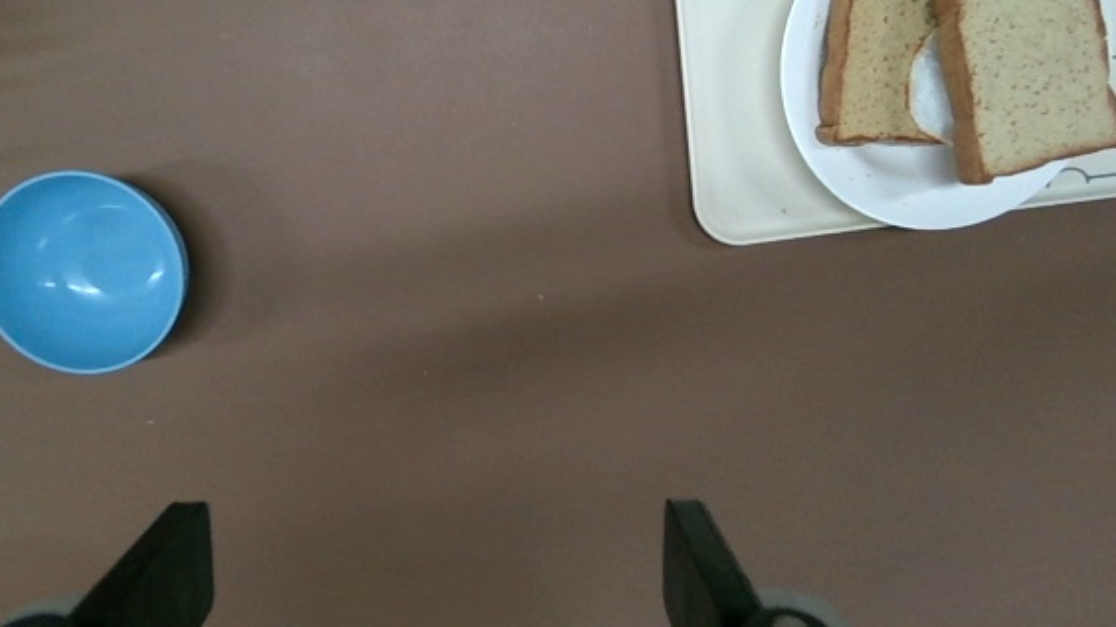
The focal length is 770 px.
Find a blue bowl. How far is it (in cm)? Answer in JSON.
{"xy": [80, 262], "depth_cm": 52.8}
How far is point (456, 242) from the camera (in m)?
0.546
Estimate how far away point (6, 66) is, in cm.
52.2
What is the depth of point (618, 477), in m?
0.572
